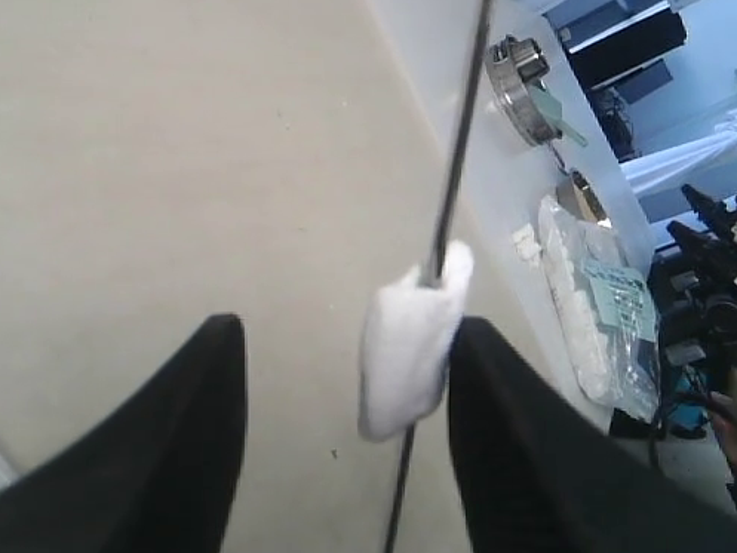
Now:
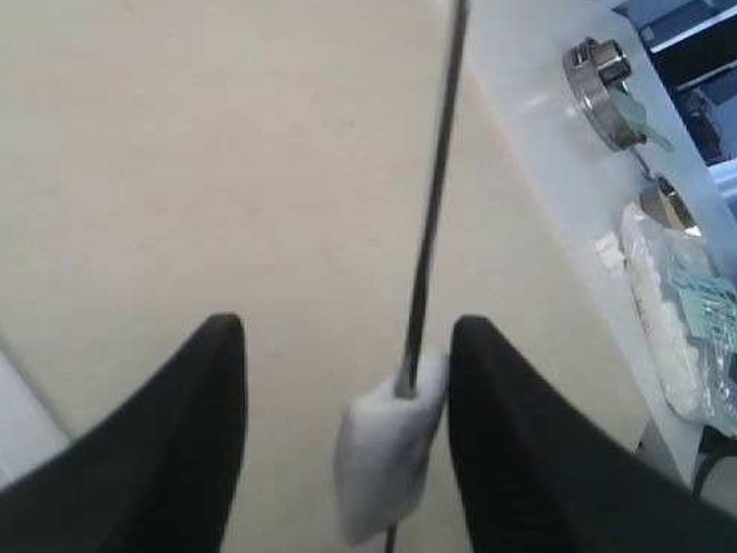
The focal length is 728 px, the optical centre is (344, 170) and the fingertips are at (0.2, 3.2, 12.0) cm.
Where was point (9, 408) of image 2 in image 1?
out of view
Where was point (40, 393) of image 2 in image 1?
out of view
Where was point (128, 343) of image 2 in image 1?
[58, 347]
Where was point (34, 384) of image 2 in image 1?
out of view
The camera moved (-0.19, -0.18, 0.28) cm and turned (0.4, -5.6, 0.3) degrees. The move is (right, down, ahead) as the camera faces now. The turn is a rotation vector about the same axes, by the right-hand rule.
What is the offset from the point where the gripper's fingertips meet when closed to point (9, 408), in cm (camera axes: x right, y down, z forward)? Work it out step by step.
Match in image 1: out of view, so can't triangulate
Depth by eye ≈ 26.8 cm
Right of the camera ≈ -12.2 cm
Down from the camera ≈ 8.6 cm
Offset = (right, down, depth) - fingertips = (-12.2, 8.6, 26.8) - (0.2, 3.2, 12.0) = (-12.4, 5.4, 14.8) cm
Would closing now pinch that exact spot? no
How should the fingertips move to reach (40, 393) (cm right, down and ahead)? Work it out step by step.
Match in image 1: out of view, so can't triangulate
Depth by eye ≈ 28.5 cm
Right of the camera ≈ -11.7 cm
Down from the camera ≈ 8.6 cm
Offset = (right, down, depth) - fingertips = (-11.7, 8.6, 28.5) - (0.2, 3.2, 12.0) = (-11.9, 5.4, 16.5) cm
Would closing now pinch that exact spot? no
